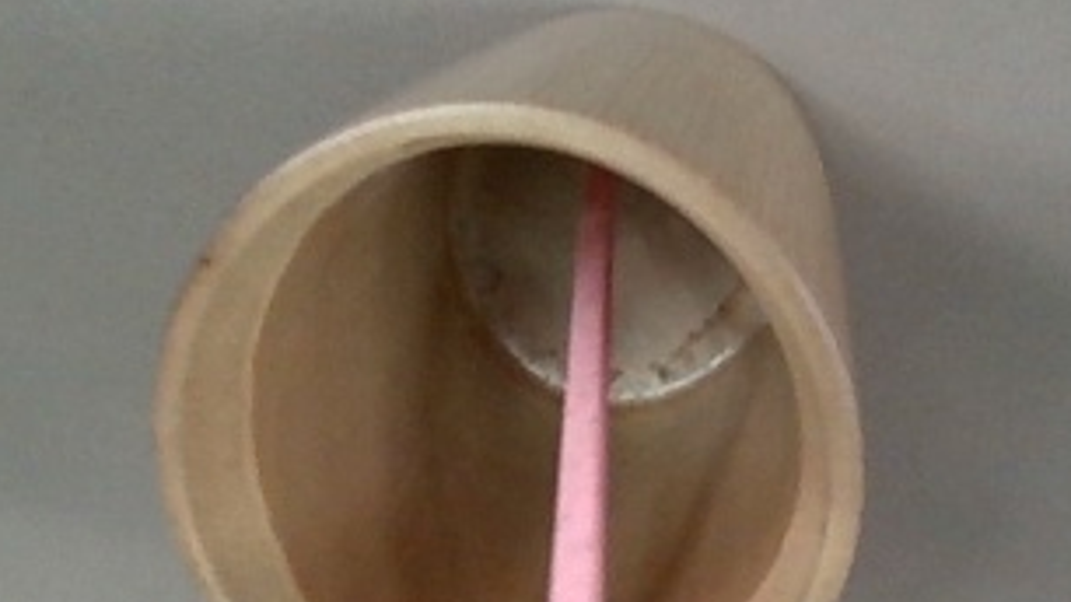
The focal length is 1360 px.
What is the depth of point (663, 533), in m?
0.21
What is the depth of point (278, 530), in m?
0.17
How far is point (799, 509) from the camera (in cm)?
15.8
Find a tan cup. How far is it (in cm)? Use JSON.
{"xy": [355, 393], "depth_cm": 19.9}
